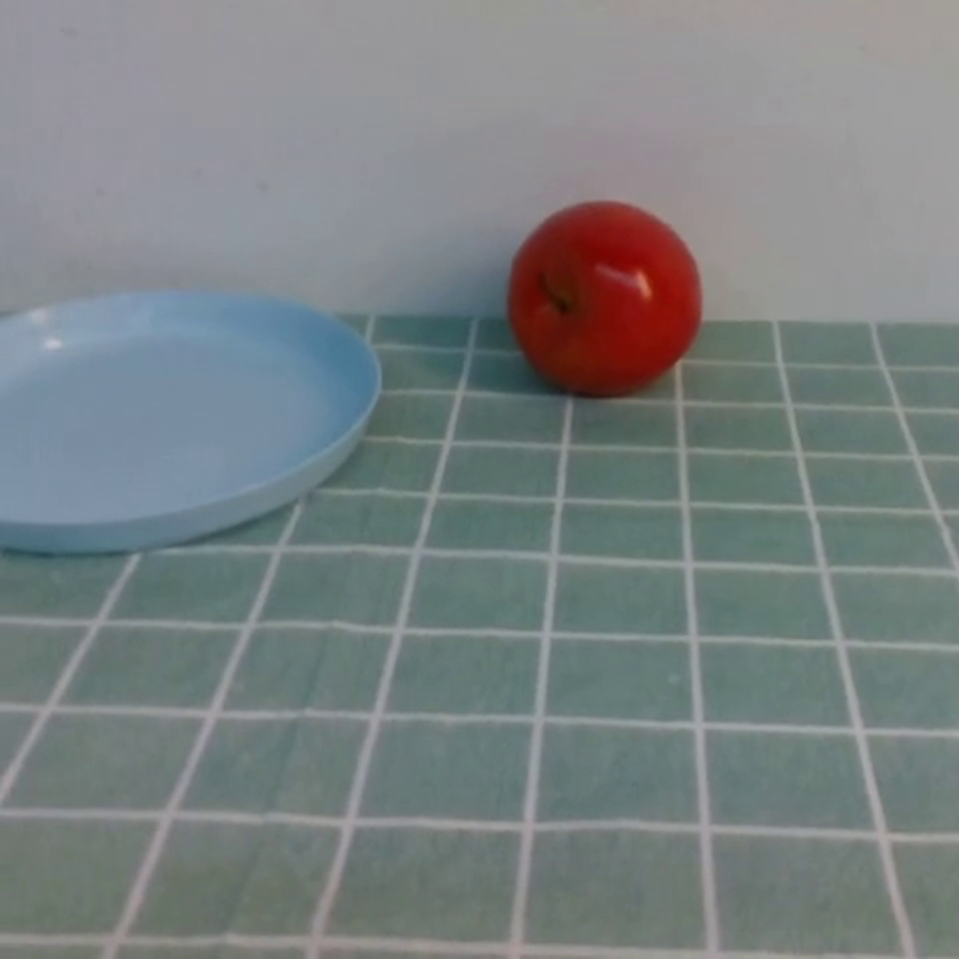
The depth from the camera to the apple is 454 mm.
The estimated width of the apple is 76 mm.
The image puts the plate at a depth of 461 mm.
